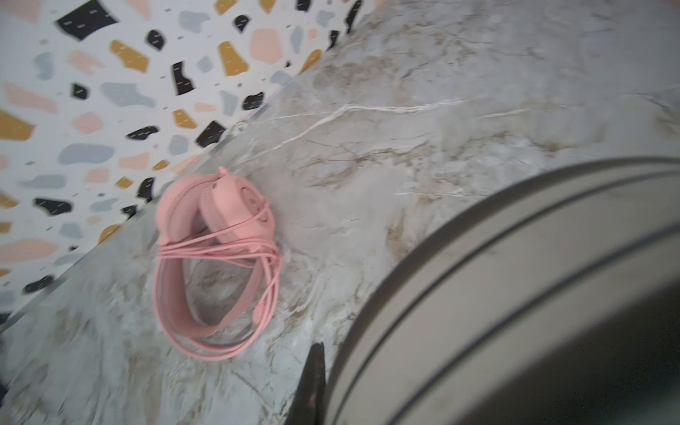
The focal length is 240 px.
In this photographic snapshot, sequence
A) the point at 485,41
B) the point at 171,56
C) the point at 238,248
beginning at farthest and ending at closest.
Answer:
the point at 485,41
the point at 171,56
the point at 238,248

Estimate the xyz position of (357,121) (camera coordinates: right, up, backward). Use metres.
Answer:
(0.036, 0.156, -0.391)

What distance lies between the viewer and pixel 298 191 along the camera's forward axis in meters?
0.375

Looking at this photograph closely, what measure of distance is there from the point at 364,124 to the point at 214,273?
1.051ft

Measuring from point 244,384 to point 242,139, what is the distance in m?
0.363

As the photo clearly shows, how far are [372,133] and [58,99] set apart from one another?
411 mm

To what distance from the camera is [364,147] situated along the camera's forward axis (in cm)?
37.4

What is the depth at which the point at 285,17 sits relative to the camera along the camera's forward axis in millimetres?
397

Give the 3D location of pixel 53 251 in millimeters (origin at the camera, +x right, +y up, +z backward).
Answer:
(-486, -45, -410)

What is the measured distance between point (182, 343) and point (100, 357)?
0.145m

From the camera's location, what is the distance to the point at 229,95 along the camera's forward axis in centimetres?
42.5

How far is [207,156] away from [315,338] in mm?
368

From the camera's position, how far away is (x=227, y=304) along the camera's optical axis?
0.345 m

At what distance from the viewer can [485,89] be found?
1.180 feet

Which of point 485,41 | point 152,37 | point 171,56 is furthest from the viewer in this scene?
point 485,41

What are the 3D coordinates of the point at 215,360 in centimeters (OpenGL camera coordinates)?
(-15.1, -16.1, -30.0)

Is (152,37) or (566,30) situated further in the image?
(566,30)

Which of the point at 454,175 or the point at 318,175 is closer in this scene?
the point at 454,175

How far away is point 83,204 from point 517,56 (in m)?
0.725

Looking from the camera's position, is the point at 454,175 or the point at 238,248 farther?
the point at 454,175

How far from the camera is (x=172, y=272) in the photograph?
33.1 centimetres

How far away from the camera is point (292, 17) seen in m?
0.402

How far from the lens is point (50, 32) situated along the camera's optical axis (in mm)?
261
